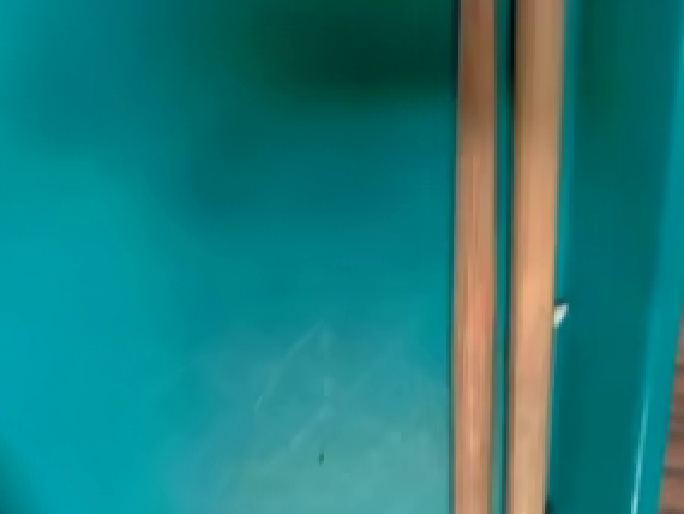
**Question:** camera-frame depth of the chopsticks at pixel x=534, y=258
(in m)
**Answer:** The chopsticks at pixel x=534, y=258 lie at roughly 0.127 meters from the camera.

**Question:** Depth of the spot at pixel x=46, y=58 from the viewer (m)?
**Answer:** The spot at pixel x=46, y=58 has a depth from the camera of 0.126 meters.

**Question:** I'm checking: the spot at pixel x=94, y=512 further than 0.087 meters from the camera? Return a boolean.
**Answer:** True

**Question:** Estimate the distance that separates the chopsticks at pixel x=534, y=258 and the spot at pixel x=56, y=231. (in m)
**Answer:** The Euclidean distance from the chopsticks at pixel x=534, y=258 to the spot at pixel x=56, y=231 measures 0.080 meters.

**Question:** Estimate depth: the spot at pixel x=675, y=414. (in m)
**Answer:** The camera is separated from the spot at pixel x=675, y=414 by 0.140 meters.

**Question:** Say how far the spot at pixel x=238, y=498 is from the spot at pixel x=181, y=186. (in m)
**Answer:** The direct distance between the spot at pixel x=238, y=498 and the spot at pixel x=181, y=186 works out to 0.061 meters.

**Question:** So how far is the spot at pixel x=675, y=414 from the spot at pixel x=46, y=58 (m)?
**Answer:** The spot at pixel x=675, y=414 and the spot at pixel x=46, y=58 are 0.124 meters apart.

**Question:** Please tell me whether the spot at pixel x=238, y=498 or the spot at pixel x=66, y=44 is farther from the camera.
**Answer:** Between the spot at pixel x=238, y=498 and the spot at pixel x=66, y=44, the greater distance from the camera belongs to the spot at pixel x=238, y=498.

